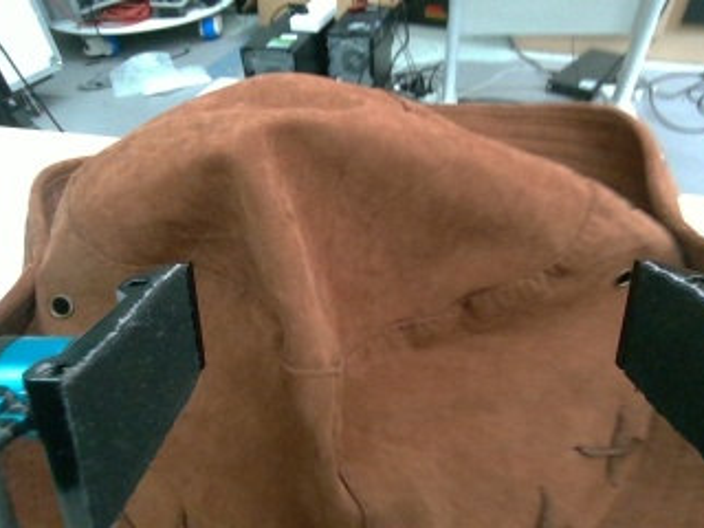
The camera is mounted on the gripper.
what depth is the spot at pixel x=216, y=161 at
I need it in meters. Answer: I'd estimate 0.110 meters.
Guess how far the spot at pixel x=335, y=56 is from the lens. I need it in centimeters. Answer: Maybe 152.6 centimeters.
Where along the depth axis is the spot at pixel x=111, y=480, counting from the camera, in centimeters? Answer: Estimated at 6.6 centimeters.
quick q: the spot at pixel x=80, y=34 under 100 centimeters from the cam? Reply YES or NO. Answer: NO
